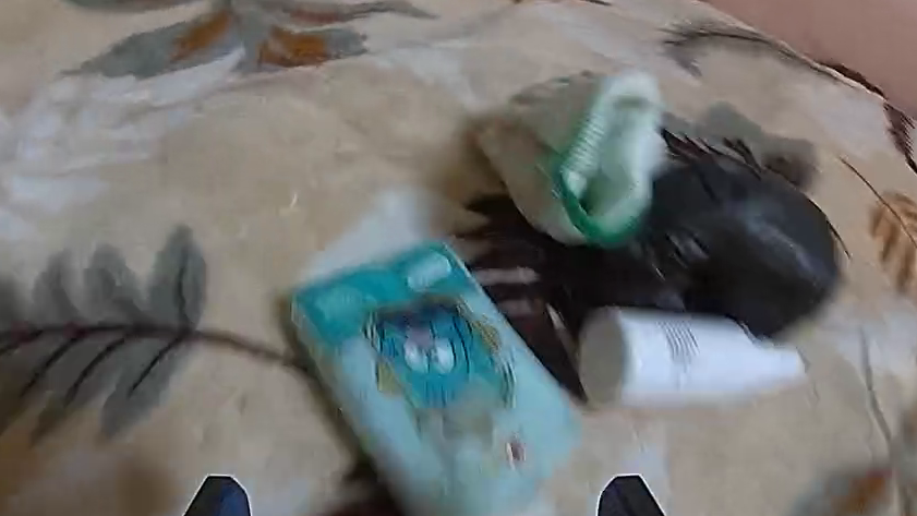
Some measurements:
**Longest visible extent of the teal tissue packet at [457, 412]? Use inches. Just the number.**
3.1

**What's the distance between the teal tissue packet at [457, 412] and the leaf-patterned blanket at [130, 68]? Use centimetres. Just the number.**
18.7

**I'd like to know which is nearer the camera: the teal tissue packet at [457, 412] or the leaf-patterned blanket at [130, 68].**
teal tissue packet

